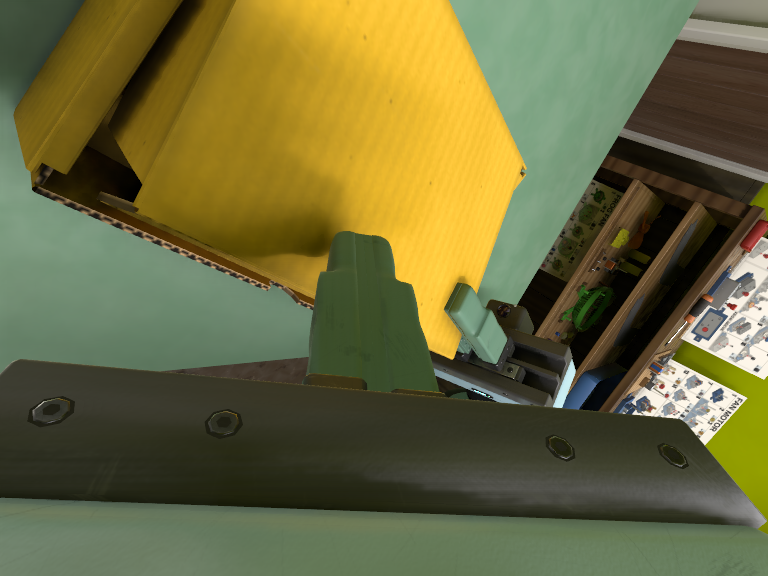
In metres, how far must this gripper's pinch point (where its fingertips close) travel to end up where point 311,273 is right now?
0.021

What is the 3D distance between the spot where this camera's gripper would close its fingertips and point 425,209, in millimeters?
72

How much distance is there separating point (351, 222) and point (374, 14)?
77 millimetres

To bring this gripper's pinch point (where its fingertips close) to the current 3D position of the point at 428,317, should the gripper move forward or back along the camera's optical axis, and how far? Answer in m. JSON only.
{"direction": "forward", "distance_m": 0.085}

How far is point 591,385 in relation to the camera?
1532 millimetres

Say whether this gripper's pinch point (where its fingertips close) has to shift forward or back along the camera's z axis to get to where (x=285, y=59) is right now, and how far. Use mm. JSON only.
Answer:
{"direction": "back", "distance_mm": 20}

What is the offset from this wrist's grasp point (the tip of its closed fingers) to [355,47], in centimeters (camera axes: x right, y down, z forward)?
(-0.1, -7.7, 0.1)

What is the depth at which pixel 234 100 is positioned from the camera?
4.81 inches

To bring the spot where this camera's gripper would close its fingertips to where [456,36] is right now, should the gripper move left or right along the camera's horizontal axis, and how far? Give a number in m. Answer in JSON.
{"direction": "right", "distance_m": 0.044}

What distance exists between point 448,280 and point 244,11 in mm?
166

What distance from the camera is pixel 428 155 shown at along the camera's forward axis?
203 mm

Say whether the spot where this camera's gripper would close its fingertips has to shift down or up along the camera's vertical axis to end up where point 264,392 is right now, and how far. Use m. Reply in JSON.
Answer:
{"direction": "down", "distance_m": 0.026}

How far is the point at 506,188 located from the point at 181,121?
21.7cm

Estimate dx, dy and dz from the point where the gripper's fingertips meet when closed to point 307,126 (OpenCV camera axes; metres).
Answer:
(-0.017, -0.044, -0.008)

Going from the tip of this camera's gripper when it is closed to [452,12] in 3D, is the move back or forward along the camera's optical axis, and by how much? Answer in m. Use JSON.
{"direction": "forward", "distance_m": 0.041}

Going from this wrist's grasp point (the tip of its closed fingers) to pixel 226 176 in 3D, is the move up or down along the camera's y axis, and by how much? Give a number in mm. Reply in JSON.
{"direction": "up", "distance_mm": 22}

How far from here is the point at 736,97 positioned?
0.799 meters

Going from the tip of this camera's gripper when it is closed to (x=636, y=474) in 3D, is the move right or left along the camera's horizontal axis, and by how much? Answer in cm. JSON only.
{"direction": "right", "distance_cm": 4.8}

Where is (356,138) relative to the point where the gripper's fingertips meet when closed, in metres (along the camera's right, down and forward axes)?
(-0.001, -0.047, 0.011)

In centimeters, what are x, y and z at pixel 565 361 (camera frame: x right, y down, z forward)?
(12.6, 5.1, 29.3)
